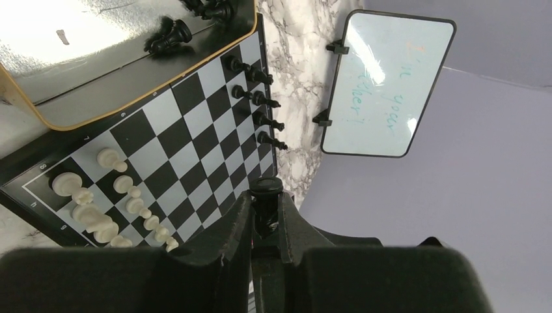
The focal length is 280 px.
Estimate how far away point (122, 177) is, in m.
0.238
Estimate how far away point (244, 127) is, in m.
0.370
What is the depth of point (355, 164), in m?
0.774
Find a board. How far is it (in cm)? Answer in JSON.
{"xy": [397, 44], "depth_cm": 52.7}
